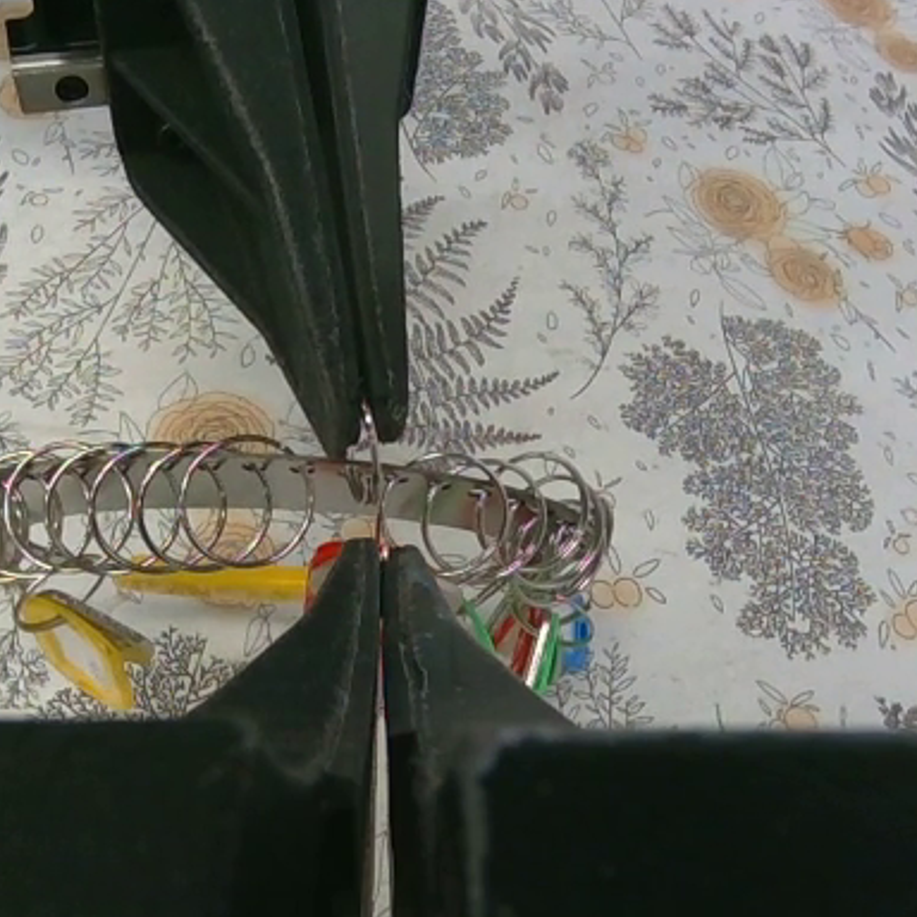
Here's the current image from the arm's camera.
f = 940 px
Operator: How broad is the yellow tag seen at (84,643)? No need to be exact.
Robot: 2 cm.
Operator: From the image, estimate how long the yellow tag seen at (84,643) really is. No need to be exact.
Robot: 3 cm.
